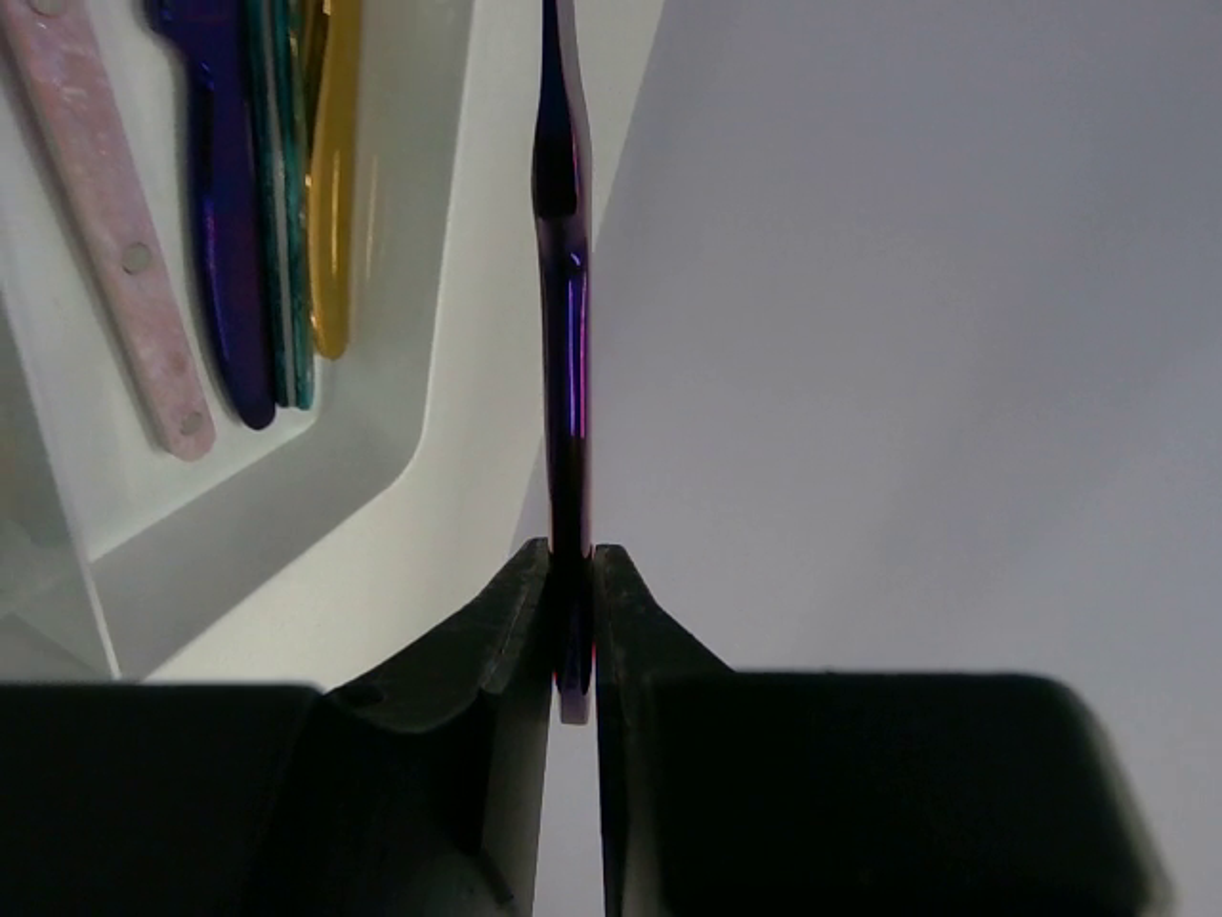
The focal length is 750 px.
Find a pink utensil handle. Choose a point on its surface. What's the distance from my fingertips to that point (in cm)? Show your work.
Where the fingertips would meet: at (575, 556), depth ≈ 14.9 cm
Pink utensil handle: at (52, 42), depth ≈ 11.8 cm
Forward = object depth − fingertip depth = 11.8 − 14.9 = -3.1 cm
Right of the fingertips ≈ -8.3 cm
Down from the fingertips ≈ -8.5 cm
Distance = √(forward² + right² + down²) = √((-3.1)² + (-8.3)² + (-8.5)²) = 12.3 cm
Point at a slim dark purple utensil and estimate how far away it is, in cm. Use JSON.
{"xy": [201, 27], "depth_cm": 13.8}
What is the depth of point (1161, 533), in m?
0.36
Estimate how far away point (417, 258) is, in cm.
19.4
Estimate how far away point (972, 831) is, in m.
0.03
